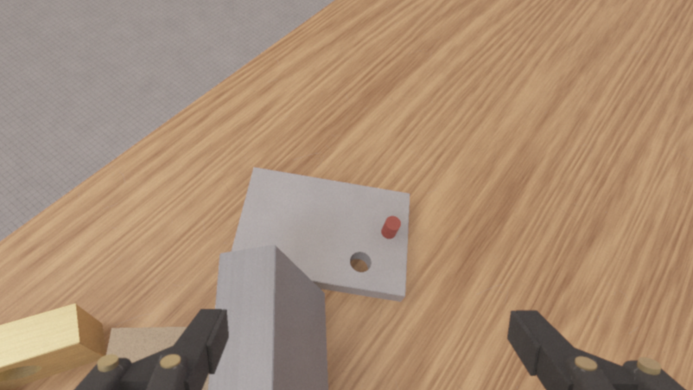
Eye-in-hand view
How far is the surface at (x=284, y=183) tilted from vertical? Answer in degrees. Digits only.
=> 90
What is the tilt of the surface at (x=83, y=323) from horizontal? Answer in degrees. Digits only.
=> 90
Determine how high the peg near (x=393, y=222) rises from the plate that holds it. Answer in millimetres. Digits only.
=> 15
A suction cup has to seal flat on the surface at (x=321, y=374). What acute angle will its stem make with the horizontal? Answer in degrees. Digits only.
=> 22
